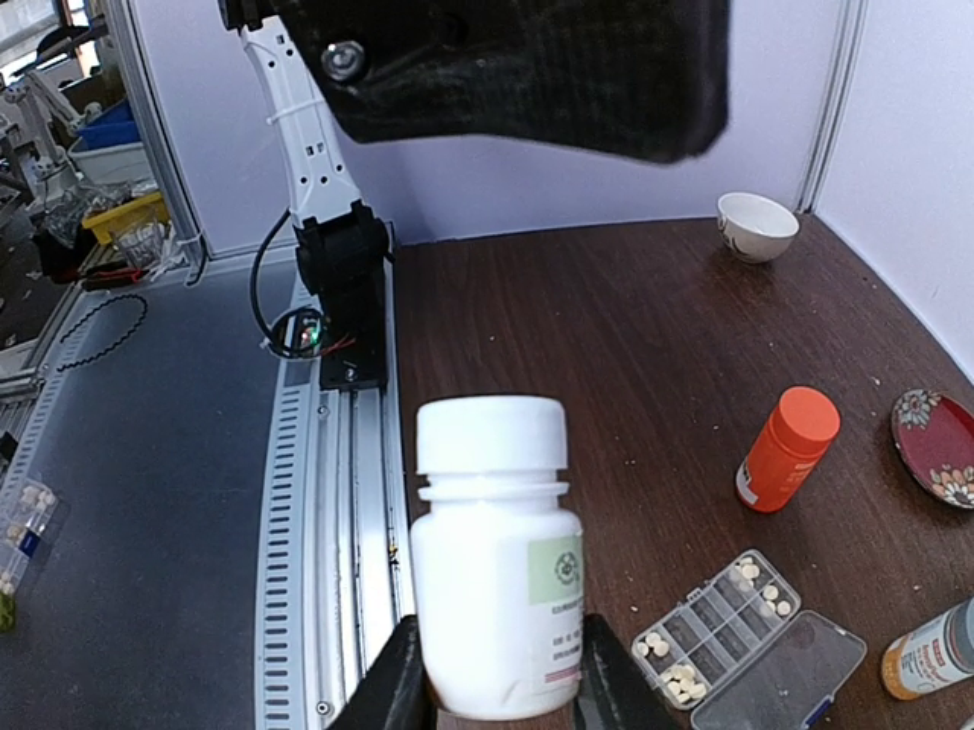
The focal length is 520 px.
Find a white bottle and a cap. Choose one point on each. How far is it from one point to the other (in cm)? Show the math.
White bottle: pixel (495, 543), depth: about 7.1 cm
Cap: pixel (478, 434), depth: about 7.7 cm
Gap across the image: about 1.6 cm
Depth gap = 7.7 - 7.1 = 0.6 cm
Distance = sqrt(gap across the image^2 + depth gap^2) = sqrt(1.6^2 + 0.6^2) = 1.7 cm
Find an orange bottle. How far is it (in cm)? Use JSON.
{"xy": [799, 432], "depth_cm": 31.8}
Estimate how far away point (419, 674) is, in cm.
7.3
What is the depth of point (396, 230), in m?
0.70
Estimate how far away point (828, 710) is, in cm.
26.3
